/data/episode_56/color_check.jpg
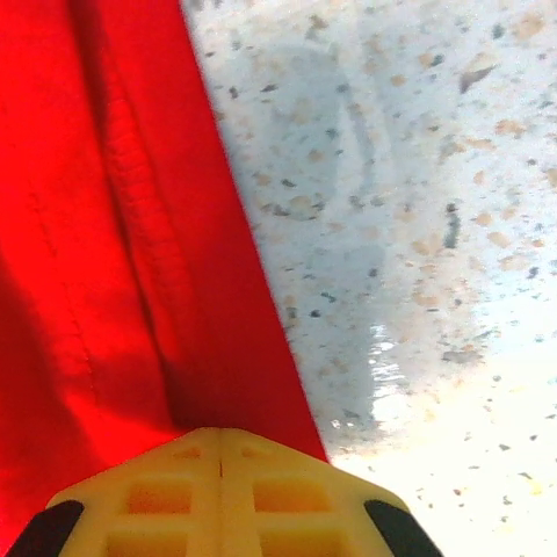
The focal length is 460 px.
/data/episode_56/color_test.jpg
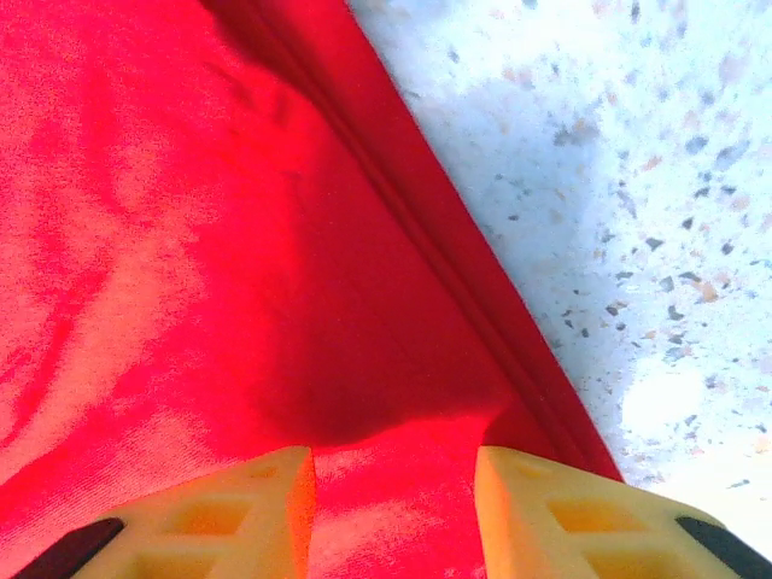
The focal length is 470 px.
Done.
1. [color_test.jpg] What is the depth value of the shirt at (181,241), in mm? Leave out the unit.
97
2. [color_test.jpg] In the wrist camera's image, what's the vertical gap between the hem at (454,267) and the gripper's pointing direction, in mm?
up by 38
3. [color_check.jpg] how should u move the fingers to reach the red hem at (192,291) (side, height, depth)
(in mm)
left by 6; up by 33; forward by 7
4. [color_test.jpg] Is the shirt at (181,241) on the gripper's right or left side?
left
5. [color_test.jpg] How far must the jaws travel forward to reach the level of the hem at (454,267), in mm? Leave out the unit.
13
